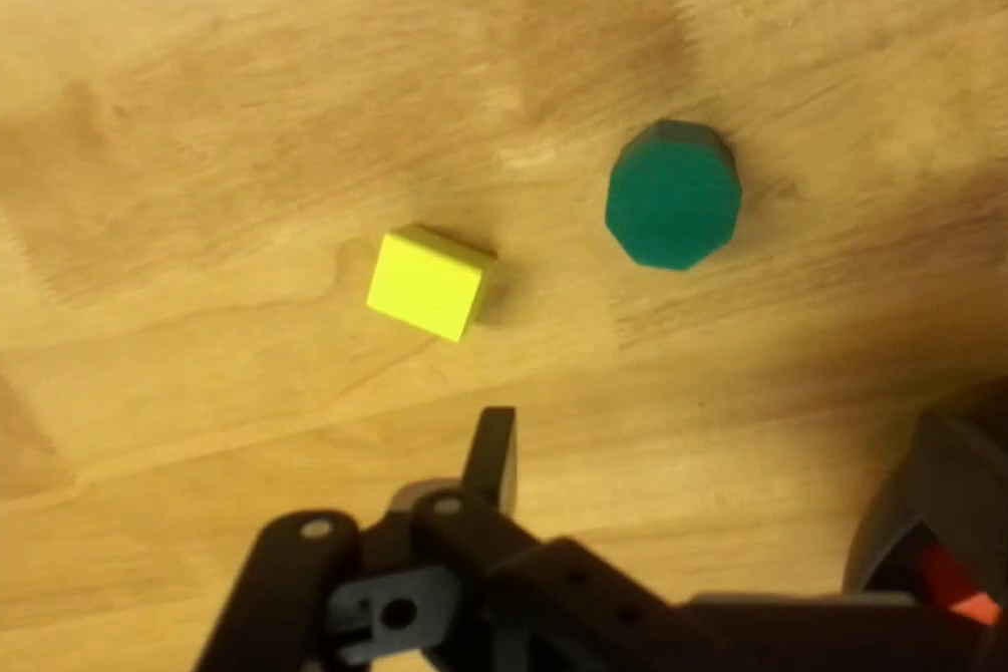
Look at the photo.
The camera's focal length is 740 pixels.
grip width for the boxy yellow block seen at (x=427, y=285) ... 3.6 cm
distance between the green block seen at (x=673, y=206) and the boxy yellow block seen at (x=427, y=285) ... 8.6 cm
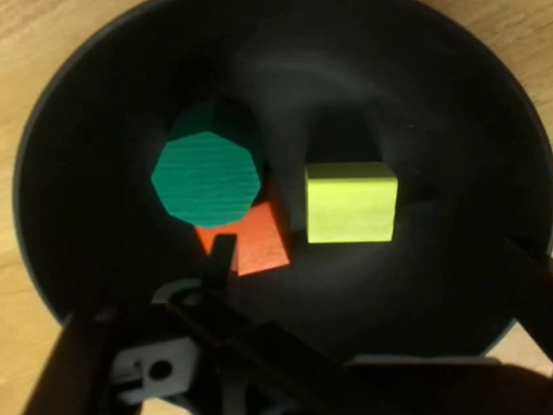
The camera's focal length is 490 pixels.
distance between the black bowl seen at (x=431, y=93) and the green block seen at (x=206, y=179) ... 8.8 cm
